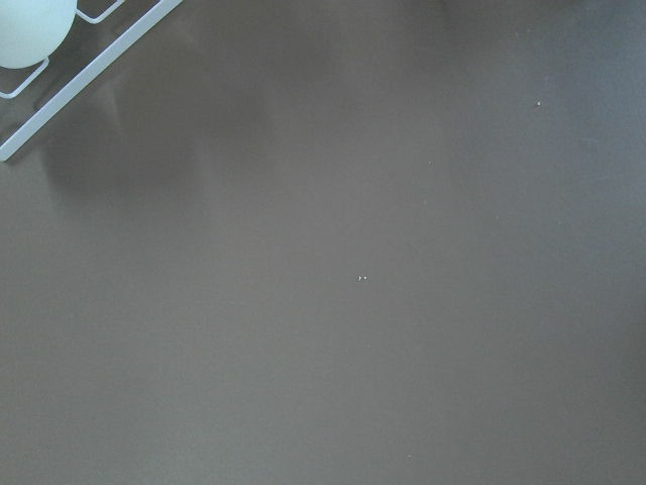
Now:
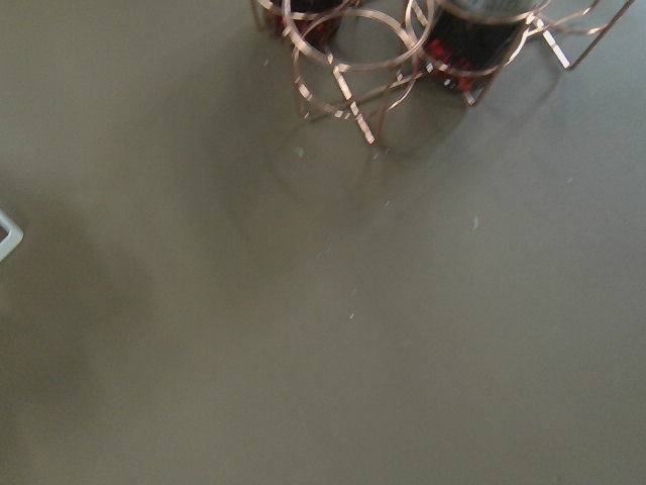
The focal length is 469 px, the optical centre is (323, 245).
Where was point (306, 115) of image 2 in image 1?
out of view
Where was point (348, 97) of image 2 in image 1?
out of view
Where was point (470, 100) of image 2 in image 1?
out of view
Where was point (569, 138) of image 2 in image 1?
out of view
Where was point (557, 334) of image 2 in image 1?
out of view
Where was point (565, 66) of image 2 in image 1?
out of view
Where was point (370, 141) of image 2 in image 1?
out of view
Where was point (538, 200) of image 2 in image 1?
out of view
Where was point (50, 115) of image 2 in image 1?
out of view
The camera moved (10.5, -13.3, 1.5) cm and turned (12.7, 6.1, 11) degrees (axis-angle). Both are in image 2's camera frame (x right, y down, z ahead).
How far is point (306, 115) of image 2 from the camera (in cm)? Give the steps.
Match in image 1: out of view, so can't triangulate
Estimated depth ≈ 40.6 cm
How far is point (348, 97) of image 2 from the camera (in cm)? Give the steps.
Match in image 1: out of view, so can't triangulate
Estimated depth ≈ 40.7 cm
